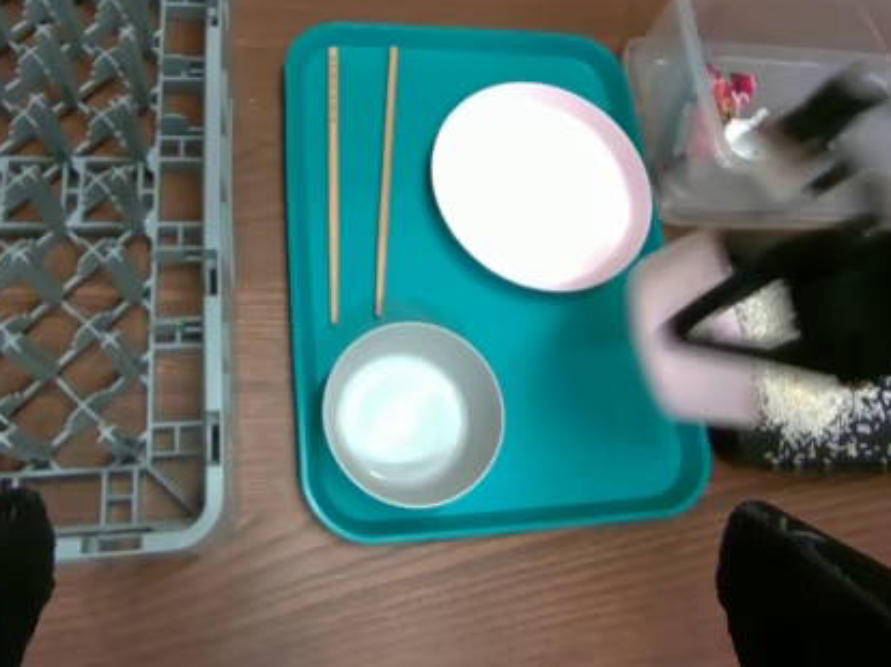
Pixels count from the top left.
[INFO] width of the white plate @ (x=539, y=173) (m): 0.182
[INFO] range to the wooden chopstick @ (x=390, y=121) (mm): 574
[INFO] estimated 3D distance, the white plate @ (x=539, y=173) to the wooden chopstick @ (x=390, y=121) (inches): 5.1
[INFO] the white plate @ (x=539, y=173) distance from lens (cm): 58.2
